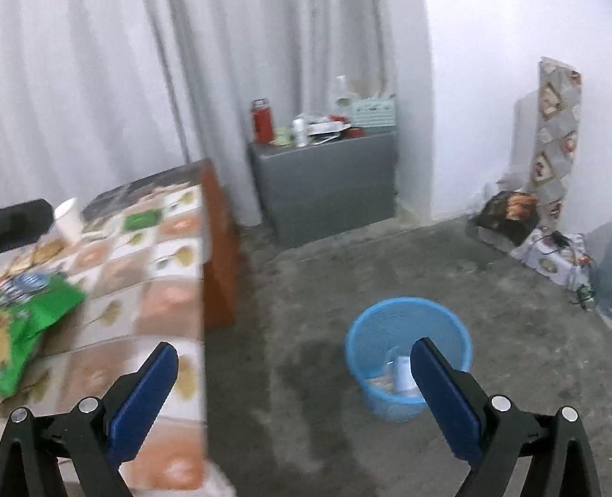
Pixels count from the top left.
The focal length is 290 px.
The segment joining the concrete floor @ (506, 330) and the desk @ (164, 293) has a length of 918 millimetres.
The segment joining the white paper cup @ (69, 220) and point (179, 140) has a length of 656 millimetres.
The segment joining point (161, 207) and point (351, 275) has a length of 698 millimetres.
